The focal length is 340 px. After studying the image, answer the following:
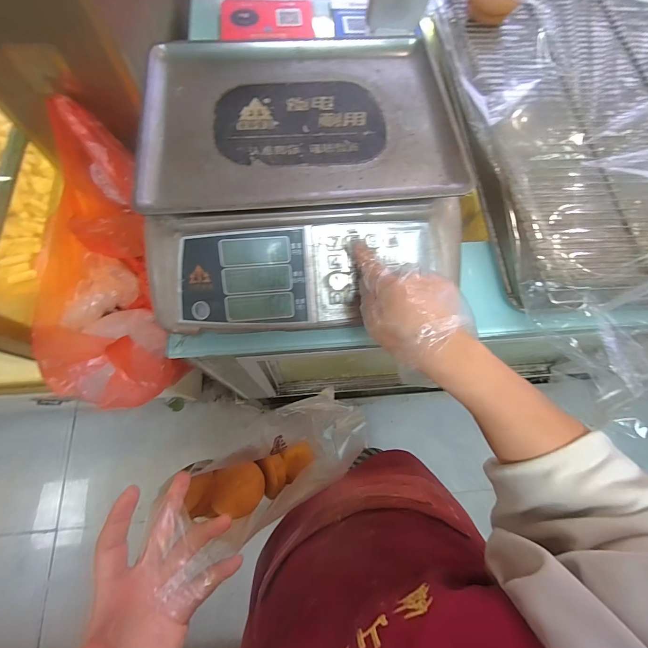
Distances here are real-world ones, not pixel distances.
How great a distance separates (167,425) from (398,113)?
4.133ft

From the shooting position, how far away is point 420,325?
0.285 m

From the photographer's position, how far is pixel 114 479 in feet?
3.965

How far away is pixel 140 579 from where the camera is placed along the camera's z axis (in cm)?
24.7

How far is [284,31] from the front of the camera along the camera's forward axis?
539 mm

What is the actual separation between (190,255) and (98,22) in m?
0.259

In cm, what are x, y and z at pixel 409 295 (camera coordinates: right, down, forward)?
(7.4, -2.6, 29.1)

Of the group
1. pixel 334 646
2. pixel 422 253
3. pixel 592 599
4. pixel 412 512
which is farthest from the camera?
pixel 412 512

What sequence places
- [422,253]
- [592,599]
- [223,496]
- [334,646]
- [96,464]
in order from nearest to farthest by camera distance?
[592,599]
[334,646]
[422,253]
[223,496]
[96,464]

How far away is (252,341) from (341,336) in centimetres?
10.4

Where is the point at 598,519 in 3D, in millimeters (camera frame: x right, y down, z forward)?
(213, 150, 274)

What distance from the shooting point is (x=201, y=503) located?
0.480 meters

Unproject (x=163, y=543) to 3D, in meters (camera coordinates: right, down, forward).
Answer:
(-0.127, 0.172, 0.271)

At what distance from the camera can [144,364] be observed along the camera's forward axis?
17.06 inches

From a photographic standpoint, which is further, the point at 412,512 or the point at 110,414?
the point at 110,414

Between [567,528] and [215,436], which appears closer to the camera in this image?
[567,528]

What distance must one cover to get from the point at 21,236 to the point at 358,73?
0.705 meters

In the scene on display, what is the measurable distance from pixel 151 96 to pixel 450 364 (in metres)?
0.410

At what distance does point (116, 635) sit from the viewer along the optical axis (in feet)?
0.737

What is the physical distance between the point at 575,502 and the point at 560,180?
376 mm

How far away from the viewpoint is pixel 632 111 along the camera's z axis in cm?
46.5

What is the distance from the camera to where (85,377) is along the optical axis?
1.446ft

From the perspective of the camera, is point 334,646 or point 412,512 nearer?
point 334,646
